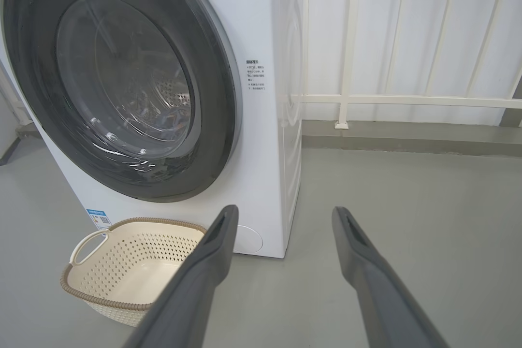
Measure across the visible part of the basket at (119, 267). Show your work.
True size ≈ 22.7 cm
Edge pixels: (91, 306), (156, 218)
Size in pixels = sqrt((156 - 91)^2 + (306 - 218)^2) = 109 px
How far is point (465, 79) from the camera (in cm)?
106.3
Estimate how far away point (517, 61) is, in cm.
96.3
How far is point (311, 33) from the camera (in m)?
1.041
